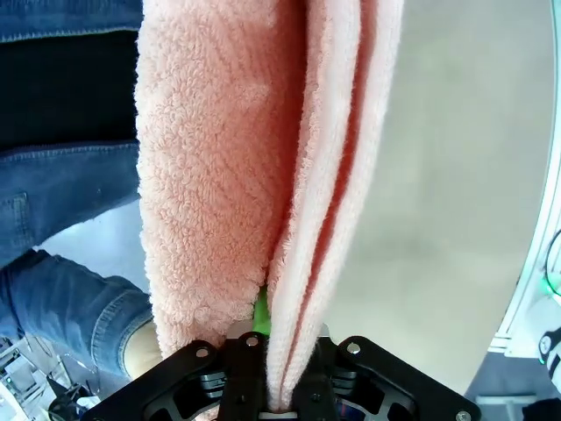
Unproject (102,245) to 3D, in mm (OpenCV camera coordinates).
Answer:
(-1196, 201, 1921)

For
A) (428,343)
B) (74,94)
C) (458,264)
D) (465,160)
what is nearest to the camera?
(74,94)

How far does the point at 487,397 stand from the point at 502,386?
0.402 feet

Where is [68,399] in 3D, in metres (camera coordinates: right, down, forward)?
(-2.061, 1.798, 2.234)

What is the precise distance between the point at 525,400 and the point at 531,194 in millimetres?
2004

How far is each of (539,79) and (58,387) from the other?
401.3 cm

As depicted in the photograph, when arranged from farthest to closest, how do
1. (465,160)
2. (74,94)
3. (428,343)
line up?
1. (428,343)
2. (465,160)
3. (74,94)

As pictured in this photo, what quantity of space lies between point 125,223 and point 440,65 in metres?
1.845

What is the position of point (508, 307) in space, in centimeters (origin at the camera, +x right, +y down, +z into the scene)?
(53.5, 21.5, 58.4)

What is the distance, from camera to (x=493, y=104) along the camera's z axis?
0.379 metres

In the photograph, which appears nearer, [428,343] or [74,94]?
[74,94]

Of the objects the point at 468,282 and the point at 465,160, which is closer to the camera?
the point at 465,160

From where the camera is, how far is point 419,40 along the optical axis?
38.7 cm

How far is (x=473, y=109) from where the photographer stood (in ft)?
1.285

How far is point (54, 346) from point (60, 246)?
1528 mm

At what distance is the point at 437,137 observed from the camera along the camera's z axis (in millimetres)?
422

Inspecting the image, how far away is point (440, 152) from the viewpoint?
42.6 centimetres

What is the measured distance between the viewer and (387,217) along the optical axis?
1.568 feet

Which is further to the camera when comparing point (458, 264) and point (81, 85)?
point (458, 264)

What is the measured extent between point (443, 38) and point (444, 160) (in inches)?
7.35

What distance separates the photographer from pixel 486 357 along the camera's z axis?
145.9 cm

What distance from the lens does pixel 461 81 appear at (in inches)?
15.18

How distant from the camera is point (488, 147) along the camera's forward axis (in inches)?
15.75
